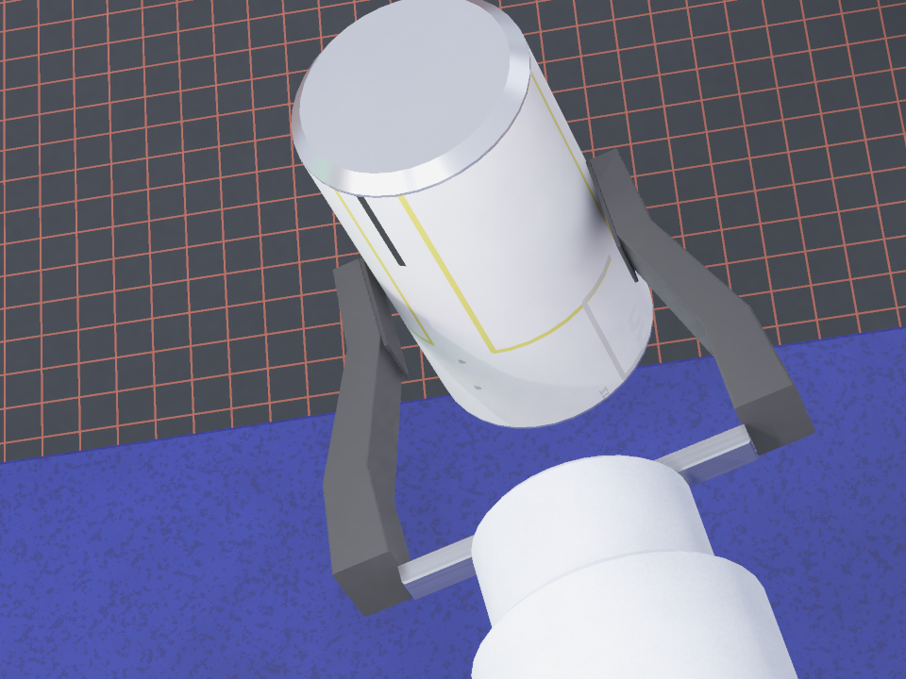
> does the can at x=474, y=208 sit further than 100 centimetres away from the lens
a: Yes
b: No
b
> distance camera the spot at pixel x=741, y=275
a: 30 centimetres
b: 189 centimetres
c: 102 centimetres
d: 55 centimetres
b
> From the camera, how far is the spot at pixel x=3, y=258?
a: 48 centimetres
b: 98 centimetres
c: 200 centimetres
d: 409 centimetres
c
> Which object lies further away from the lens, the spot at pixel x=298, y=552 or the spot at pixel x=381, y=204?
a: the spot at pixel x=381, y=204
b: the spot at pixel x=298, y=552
b
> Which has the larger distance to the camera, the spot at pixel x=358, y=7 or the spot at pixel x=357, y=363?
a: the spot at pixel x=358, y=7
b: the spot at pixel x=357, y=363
a
